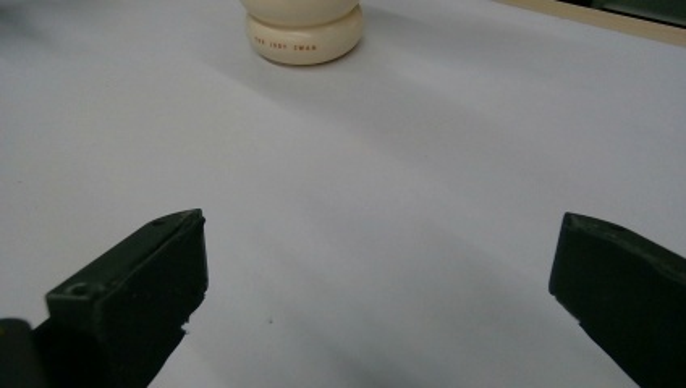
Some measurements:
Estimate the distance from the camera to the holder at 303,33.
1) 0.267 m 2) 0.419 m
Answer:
1
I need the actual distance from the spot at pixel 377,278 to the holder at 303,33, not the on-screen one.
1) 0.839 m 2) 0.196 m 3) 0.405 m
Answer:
2
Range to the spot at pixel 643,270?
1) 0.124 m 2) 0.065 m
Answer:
2
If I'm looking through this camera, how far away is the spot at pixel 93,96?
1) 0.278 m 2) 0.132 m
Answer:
1
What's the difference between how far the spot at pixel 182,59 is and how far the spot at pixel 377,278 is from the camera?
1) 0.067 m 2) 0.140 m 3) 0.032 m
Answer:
2
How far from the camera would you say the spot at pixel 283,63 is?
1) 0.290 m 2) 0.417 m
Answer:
1
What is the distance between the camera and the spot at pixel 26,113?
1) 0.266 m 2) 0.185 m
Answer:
1
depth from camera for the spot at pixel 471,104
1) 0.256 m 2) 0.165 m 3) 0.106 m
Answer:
1
